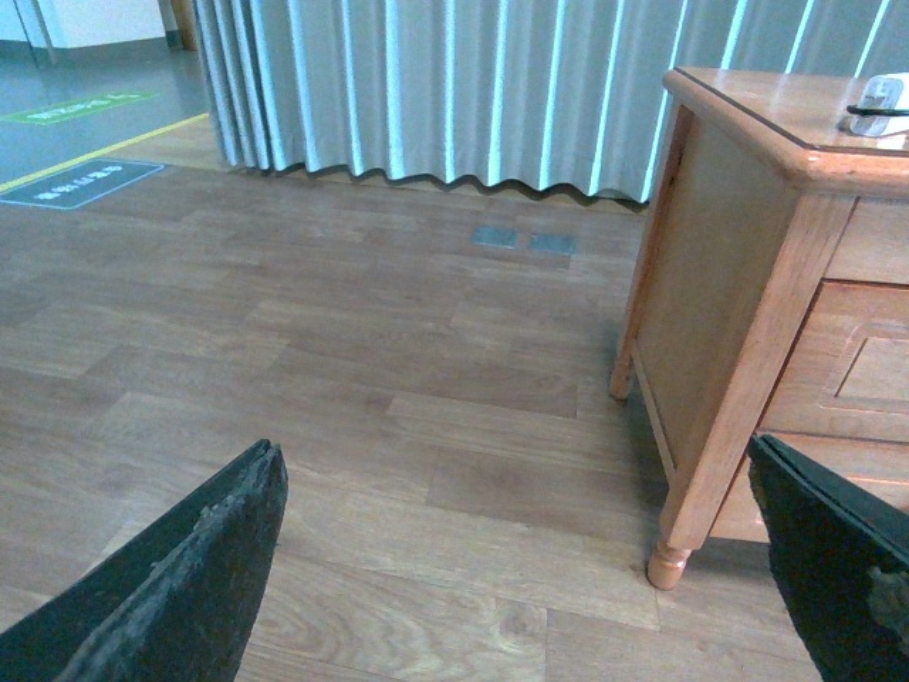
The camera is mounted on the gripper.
The fingertips would draw even with the top drawer at (872, 252) after a forward move of 31 cm.
With respect to the gripper tips, the lateral displacement of the top drawer at (872, 252) is 30 cm to the right.
